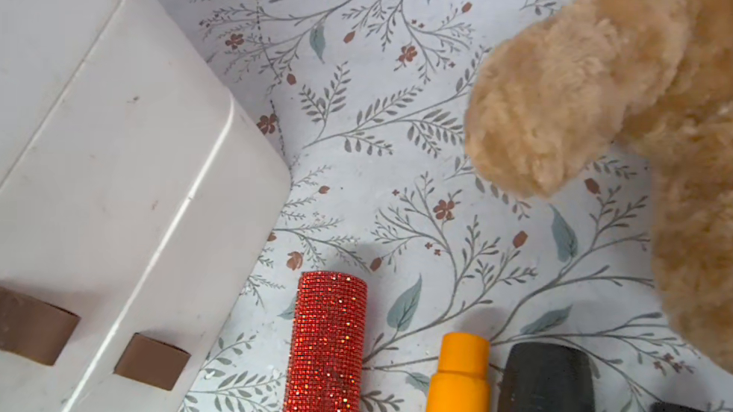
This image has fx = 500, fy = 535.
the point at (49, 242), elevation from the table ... 12.9 cm
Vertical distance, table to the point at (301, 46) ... 0.0 cm
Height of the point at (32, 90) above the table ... 16.4 cm
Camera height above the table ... 27.7 cm
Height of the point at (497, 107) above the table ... 11.4 cm
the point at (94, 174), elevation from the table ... 12.8 cm
